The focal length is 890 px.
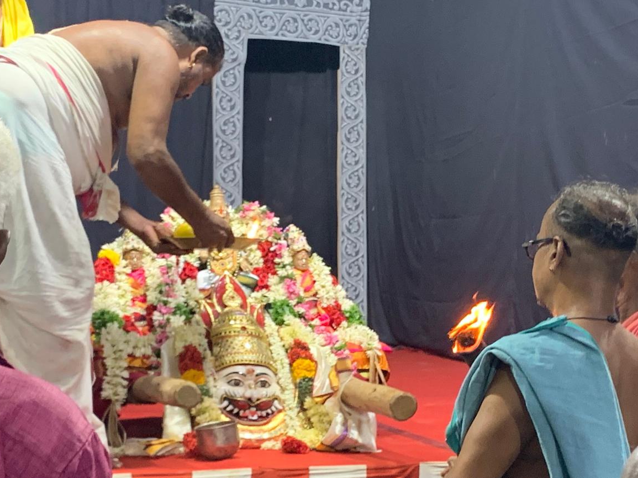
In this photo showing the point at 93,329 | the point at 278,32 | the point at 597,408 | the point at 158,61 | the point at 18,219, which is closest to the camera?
the point at 597,408

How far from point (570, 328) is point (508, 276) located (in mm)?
4526

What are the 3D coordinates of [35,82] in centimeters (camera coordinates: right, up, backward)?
(-78, 43, -246)

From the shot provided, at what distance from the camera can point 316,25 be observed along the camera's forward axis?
7.38m

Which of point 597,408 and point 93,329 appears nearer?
point 597,408

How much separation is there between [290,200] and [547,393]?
619cm

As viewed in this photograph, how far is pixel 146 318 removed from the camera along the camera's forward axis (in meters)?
3.56

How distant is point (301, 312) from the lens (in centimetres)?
391

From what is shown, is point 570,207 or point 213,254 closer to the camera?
point 570,207

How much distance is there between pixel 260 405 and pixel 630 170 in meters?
2.51

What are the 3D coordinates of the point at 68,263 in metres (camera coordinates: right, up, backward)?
(-0.67, -0.07, -2.41)

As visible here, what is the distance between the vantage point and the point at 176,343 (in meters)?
3.49

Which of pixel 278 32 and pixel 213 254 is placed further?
pixel 278 32

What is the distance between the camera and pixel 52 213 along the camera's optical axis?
2377mm

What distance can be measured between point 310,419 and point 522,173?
292 centimetres

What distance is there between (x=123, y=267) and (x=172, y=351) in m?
0.48

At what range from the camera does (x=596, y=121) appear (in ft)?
16.6

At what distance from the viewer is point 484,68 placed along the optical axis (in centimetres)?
636

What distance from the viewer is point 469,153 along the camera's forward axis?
6.53 meters

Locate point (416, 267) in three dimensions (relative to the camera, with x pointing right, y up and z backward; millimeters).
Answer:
(788, -231, -7238)

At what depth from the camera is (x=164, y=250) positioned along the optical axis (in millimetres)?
3181

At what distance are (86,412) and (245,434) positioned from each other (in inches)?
42.6

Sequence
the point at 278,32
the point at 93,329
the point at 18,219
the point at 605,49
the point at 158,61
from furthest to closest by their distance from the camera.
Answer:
the point at 278,32
the point at 605,49
the point at 93,329
the point at 158,61
the point at 18,219
